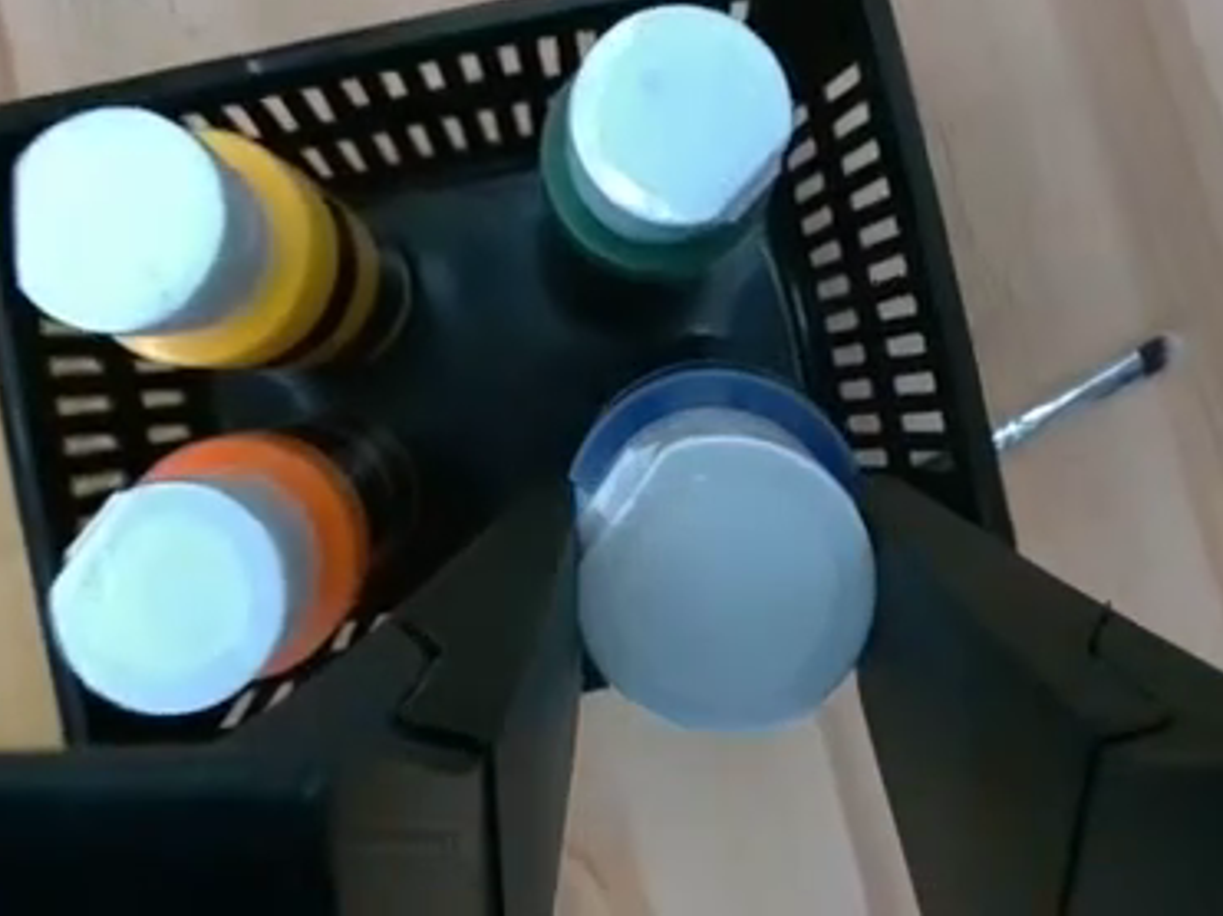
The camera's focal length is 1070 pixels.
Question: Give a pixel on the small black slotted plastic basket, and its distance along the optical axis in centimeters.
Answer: (x=878, y=390), 20.0 centimeters

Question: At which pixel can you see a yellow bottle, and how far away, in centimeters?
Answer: (x=166, y=242), 12.3 centimeters

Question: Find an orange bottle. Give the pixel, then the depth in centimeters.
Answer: (x=199, y=591), 12.2 centimeters

